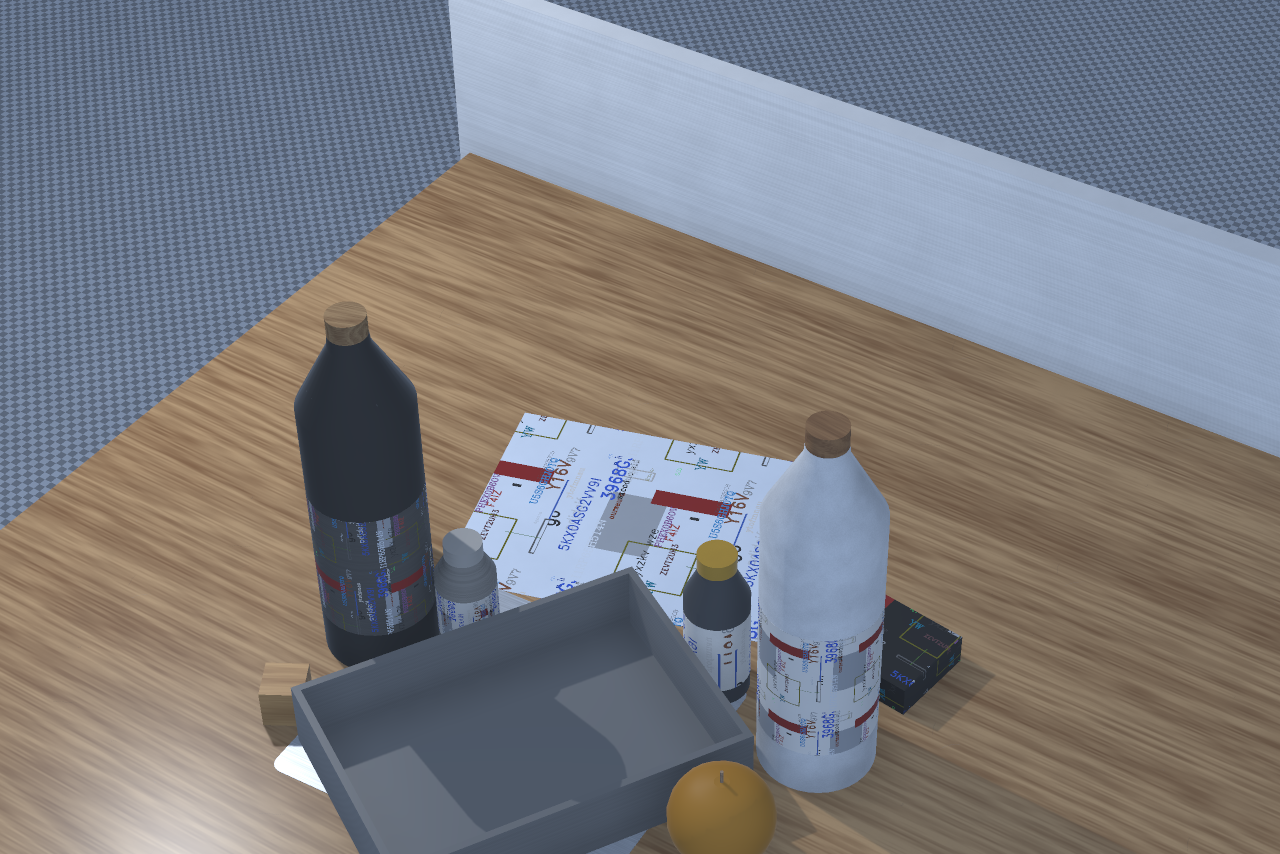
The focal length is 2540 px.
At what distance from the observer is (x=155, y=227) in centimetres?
342.1

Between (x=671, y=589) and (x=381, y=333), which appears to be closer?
(x=671, y=589)

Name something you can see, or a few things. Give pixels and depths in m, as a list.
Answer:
- bottle (821,614): 1.714 m

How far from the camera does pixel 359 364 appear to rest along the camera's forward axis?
1.769 meters

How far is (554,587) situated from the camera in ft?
6.552

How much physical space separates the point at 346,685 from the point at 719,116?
66.6 cm

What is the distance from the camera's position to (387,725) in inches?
74.18

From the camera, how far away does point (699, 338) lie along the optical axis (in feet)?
7.326

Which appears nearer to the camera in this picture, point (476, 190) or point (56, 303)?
point (476, 190)

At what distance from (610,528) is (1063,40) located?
192.0cm

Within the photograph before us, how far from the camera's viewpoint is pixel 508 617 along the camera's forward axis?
6.220ft

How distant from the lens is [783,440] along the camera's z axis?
83.73 inches

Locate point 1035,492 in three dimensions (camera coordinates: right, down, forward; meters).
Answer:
(0.323, 0.053, 2.071)

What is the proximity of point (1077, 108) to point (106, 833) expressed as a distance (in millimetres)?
2175

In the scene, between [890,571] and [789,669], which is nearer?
[789,669]

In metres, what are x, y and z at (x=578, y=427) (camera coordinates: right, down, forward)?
(-0.052, 0.000, 2.144)

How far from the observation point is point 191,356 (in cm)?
320.8

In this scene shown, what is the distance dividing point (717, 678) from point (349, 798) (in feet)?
0.959
